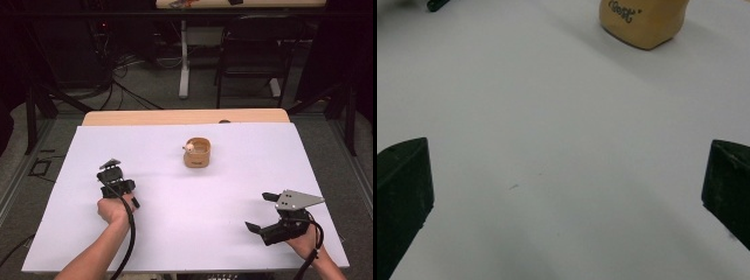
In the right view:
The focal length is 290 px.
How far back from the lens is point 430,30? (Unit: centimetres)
30.2
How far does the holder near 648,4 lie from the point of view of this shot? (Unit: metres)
0.261
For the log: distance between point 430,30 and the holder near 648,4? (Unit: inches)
8.8
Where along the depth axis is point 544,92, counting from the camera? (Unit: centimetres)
24.7
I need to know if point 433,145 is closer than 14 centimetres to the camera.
nope
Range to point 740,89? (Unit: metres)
0.264
